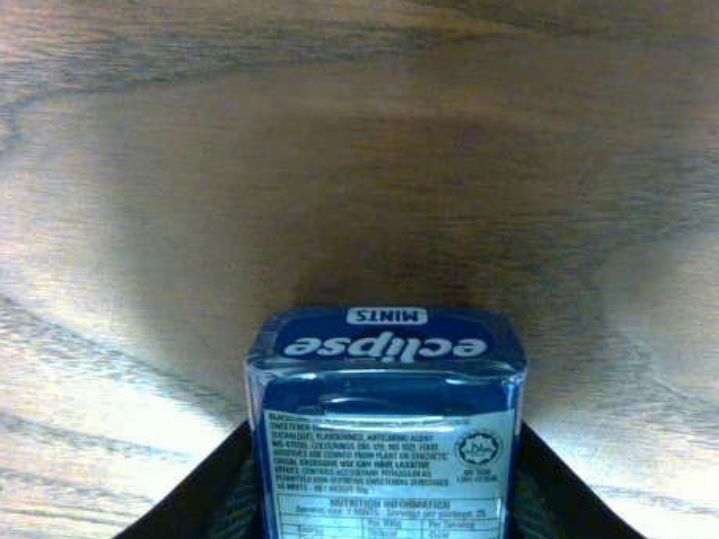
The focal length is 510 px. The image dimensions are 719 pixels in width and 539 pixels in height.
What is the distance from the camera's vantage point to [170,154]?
0.262ft

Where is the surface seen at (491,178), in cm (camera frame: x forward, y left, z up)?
(7.8, -2.0, 1.4)

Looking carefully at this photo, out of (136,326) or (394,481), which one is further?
(136,326)

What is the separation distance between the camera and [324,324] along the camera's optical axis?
7.7 cm

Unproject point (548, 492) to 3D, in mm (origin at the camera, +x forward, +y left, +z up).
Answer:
(65, -24, -29)

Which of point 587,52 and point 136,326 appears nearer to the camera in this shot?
point 587,52

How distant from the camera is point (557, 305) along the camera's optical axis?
0.09 meters

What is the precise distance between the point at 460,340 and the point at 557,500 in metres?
0.02

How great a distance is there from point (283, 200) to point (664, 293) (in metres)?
0.07

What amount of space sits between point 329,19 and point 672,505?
0.358 feet

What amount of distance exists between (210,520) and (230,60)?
2.49 inches

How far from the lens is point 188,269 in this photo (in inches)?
3.43

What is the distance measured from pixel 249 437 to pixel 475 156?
0.189 feet

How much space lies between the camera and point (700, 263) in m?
0.08

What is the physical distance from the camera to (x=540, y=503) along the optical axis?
0.214ft

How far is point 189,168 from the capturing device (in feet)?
0.26

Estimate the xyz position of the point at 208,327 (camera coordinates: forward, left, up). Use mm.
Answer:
(91, 26, -10)

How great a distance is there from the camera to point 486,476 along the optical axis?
0.07 metres

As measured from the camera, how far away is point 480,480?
70 mm

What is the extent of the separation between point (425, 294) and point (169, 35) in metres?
0.06
